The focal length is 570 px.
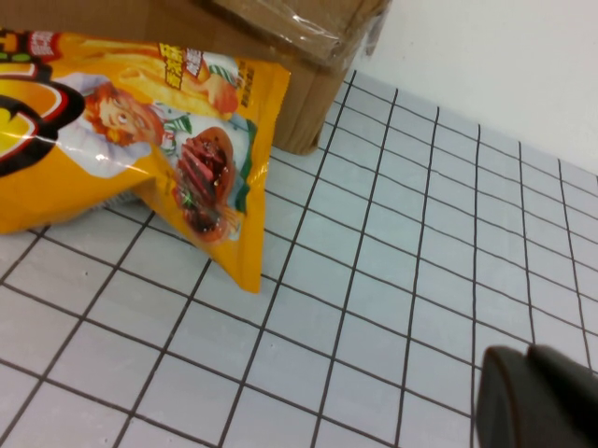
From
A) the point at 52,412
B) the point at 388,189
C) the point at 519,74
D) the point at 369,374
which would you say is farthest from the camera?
the point at 519,74

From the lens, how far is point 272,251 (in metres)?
0.39

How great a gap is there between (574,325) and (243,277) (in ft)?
0.93

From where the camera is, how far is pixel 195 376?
12.44 inches

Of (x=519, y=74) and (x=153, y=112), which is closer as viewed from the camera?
(x=153, y=112)

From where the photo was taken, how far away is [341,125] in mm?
517

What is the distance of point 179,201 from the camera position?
0.29m

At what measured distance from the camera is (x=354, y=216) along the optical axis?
0.45 meters

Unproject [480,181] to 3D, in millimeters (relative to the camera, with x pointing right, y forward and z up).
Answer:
(172, 536, 52)

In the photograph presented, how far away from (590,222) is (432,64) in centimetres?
21.8

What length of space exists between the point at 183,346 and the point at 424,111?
376 millimetres

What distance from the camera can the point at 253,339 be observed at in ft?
1.13

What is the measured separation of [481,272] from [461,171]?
122mm

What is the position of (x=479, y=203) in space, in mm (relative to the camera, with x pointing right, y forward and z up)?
(164, 513, 29)

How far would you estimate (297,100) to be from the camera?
1.382ft

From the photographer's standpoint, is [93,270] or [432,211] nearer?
[93,270]

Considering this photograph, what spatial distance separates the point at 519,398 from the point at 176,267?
287 mm

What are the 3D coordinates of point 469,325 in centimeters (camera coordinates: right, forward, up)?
(12.4, 41.2, -6.4)

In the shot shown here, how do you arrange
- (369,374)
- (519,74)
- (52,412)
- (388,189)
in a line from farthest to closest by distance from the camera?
(519,74) → (388,189) → (369,374) → (52,412)

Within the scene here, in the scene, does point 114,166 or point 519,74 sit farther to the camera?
point 519,74

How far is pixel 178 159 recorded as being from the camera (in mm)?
317

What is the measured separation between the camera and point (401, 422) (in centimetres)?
34.2

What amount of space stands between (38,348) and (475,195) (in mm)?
382
